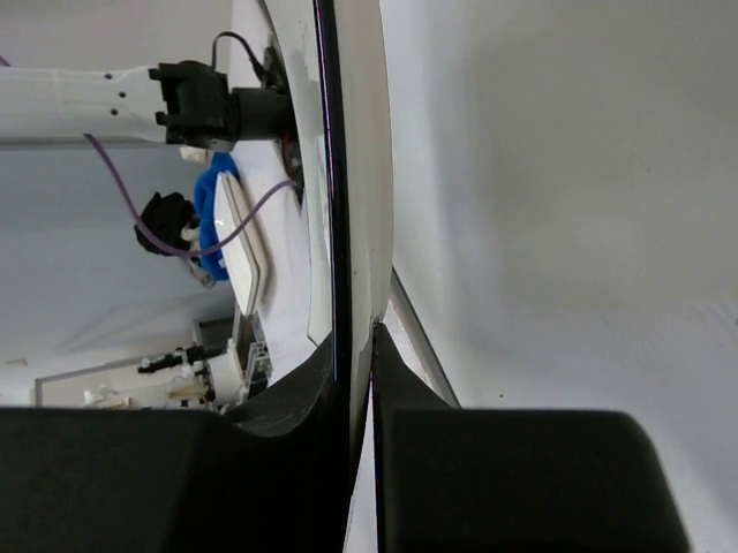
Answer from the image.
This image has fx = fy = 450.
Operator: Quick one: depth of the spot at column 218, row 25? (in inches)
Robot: Approximately 29.0 in.
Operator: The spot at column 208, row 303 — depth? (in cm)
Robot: Looks like 269.7 cm.
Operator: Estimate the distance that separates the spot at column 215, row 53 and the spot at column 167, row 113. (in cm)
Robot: Straight line: 33.1 cm.
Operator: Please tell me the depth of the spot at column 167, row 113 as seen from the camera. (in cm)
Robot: I'd estimate 47.3 cm.
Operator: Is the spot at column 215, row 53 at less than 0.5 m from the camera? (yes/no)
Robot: no
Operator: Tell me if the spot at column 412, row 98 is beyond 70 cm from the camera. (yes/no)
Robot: no
